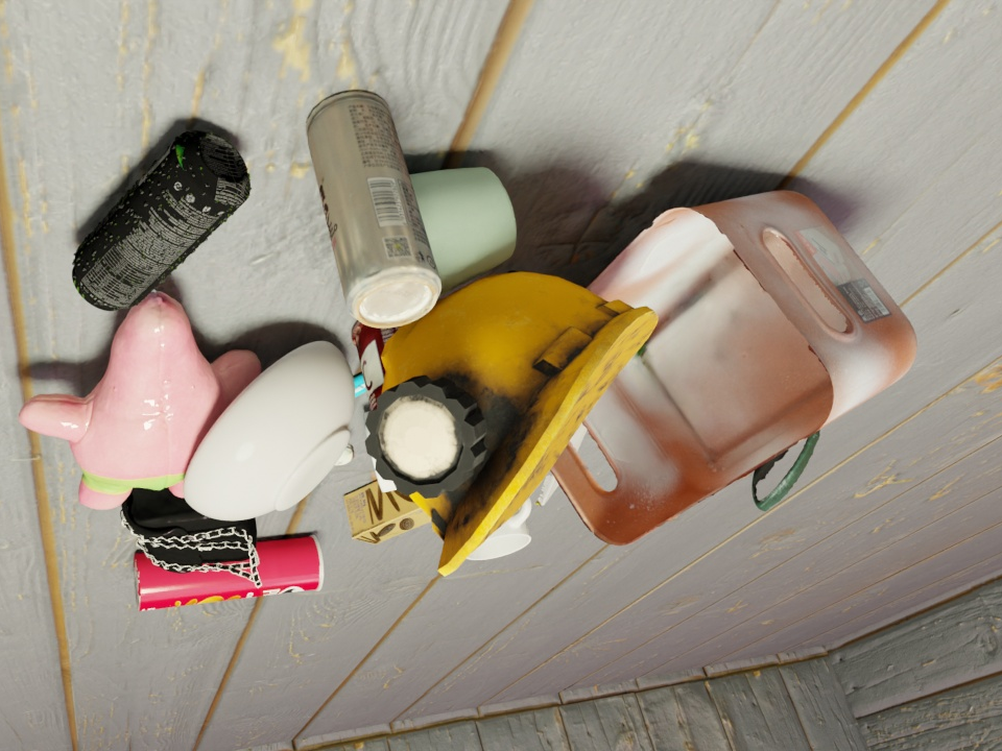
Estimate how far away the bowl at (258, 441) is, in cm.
78.5
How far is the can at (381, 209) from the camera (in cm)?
54.8
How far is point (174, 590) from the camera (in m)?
1.127
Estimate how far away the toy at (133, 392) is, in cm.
74.0
